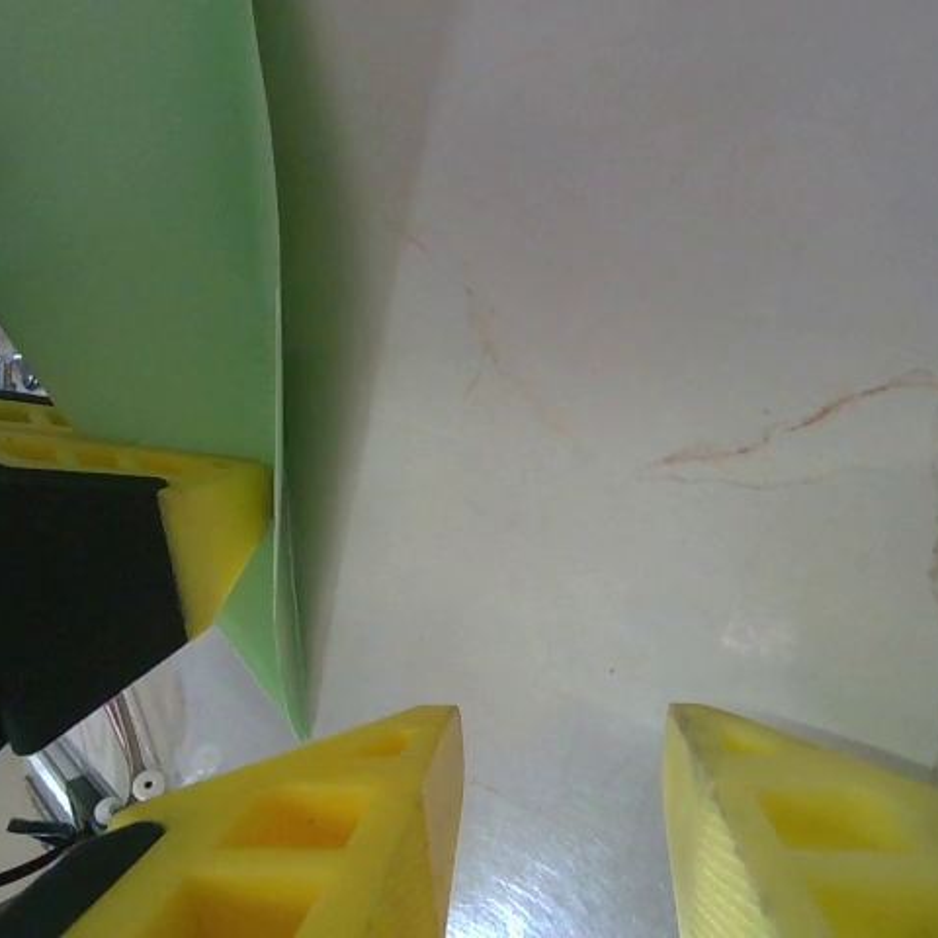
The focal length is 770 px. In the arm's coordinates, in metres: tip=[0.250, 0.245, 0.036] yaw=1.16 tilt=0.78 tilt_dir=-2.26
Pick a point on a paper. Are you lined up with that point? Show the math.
Paper: pixel (108, 235)
Going straight down, the gripper lands at: (681, 668)
Error right in the image: about -0.119 m
Error up in the image: about 0.061 m
Image right, in the arm's axes = (cos(yaw), sin(yaw)) = (cos(1.16), sin(1.16)) = (0.399, 0.917)
Image up, in the arm's axes = (-sin(yaw), cos(yaw)) = (-0.917, 0.399)
Move = error right * image right + error up * image up = -0.119 * (0.399, 0.917) + 0.061 * (-0.917, 0.399) = (-0.103, -0.085) m
Target = tip + move = (0.250, 0.245) + (-0.103, -0.085) = (0.147, 0.160) m
Length of the move = sqrt((-0.103)^2 + (-0.085)^2) = 0.134 m
Lined up (within 0.02 m)? 0.134 >= 0.02, so no
